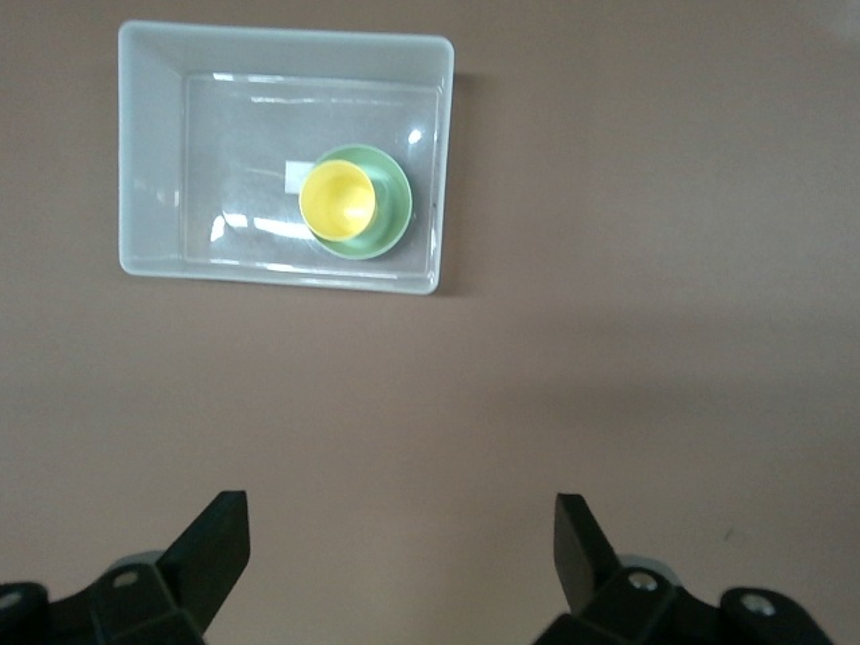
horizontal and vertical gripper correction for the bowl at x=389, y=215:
3.7 cm to the left and 14.5 cm up.
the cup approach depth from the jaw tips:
36.7 cm.
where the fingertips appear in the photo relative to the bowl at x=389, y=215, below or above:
Below.
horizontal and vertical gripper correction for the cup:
8.6 cm to the left and 15.8 cm up.
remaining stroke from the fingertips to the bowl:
39.0 cm.
